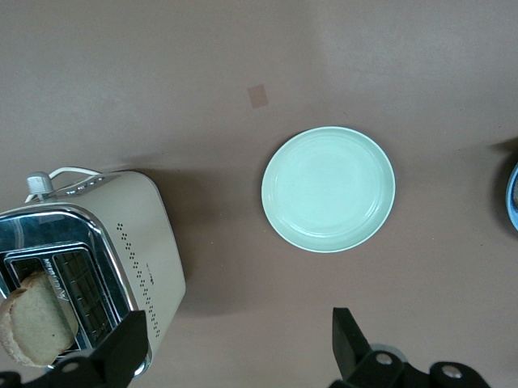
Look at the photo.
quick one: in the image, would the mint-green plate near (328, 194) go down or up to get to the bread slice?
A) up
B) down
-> B) down
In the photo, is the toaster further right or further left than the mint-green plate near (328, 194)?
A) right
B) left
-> B) left
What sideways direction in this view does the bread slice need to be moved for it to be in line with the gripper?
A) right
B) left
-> A) right
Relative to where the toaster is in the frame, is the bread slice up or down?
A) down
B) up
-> A) down
